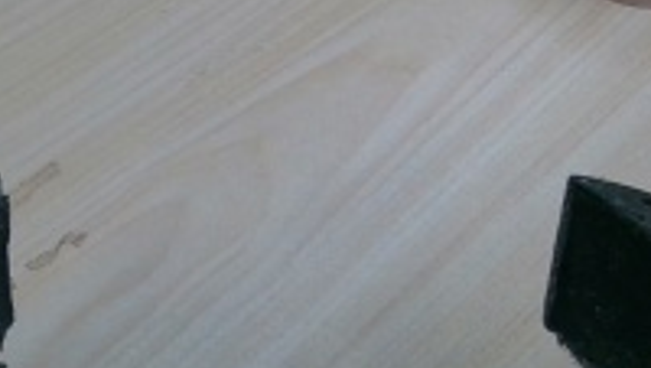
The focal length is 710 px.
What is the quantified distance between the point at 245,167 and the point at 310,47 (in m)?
0.050

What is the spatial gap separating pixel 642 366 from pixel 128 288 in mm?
133

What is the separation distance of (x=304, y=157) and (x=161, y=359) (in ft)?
0.231

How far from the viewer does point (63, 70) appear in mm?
227

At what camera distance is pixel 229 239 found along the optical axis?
0.193 metres

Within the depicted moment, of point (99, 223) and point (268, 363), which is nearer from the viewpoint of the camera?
point (268, 363)

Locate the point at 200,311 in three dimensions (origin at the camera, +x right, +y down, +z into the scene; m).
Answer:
(-0.033, 0.033, 0.182)

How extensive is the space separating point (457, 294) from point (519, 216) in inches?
1.13

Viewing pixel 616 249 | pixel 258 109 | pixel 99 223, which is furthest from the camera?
pixel 258 109

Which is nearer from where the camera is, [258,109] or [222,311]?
[222,311]

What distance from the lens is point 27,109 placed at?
0.218 meters

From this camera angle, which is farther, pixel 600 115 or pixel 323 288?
pixel 600 115

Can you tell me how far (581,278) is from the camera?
3.76 inches

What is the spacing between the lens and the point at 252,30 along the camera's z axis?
0.767 ft

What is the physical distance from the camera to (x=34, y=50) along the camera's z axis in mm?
232

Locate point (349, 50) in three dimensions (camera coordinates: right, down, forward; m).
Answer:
(0.007, -0.043, 0.228)

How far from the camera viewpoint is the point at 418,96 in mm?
218

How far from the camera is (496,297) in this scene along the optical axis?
18.4 centimetres

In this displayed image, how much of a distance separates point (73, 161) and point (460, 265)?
11.6cm

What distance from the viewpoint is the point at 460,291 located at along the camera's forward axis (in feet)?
0.607

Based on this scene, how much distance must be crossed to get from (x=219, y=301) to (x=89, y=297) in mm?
36

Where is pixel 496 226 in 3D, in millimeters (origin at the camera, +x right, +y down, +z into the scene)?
(44, 11, 195)

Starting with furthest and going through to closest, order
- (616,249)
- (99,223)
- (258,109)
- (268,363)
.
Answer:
(258,109) → (99,223) → (268,363) → (616,249)
